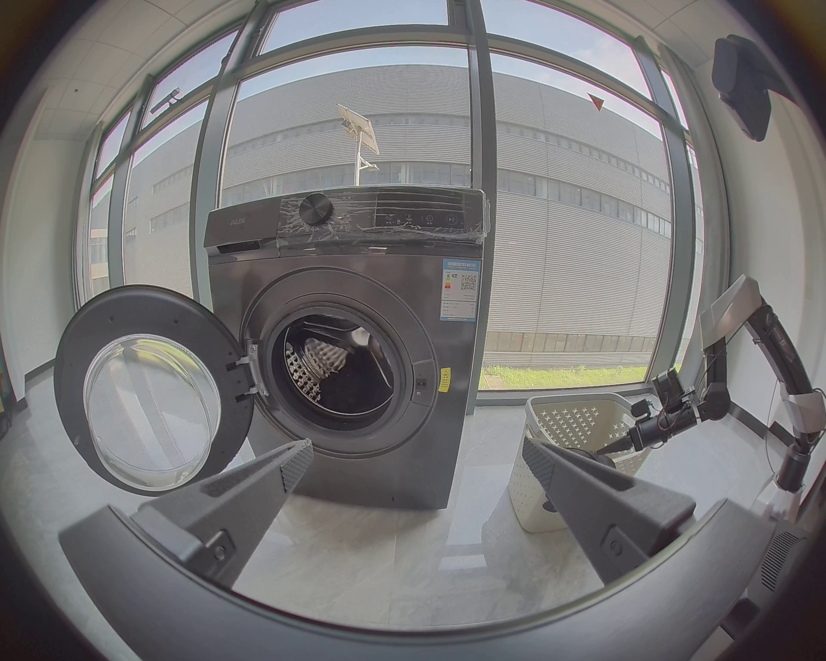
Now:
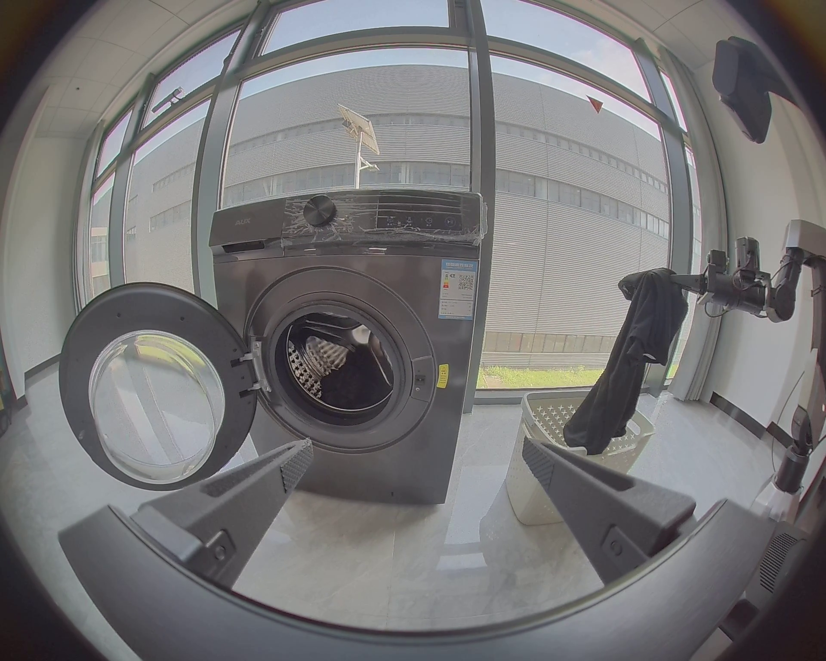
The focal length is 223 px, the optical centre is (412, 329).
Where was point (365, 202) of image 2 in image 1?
[363, 200]
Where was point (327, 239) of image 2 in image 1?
[324, 238]
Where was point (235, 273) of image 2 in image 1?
[231, 274]
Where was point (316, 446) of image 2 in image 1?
[315, 450]
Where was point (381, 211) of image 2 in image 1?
[380, 209]
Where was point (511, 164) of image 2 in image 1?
[512, 164]
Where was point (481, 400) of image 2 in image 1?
[483, 401]
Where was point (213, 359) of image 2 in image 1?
[207, 362]
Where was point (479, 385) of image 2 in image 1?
[481, 386]
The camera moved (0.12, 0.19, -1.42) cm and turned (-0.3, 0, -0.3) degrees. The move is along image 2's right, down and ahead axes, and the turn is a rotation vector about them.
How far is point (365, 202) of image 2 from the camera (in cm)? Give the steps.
Match in image 1: (363, 200)
Lens distortion: too large to triangulate
Depth: about 36.4 cm
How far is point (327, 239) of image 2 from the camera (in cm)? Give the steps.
Match in image 1: (324, 238)
Lens distortion: small
Without the rotation = (324, 238) rotated by (0.3, 0, 0.3) degrees = (324, 236)
Parallax in x = 324 - 327 = -3 px, too small to triangulate
Depth: about 37.5 cm
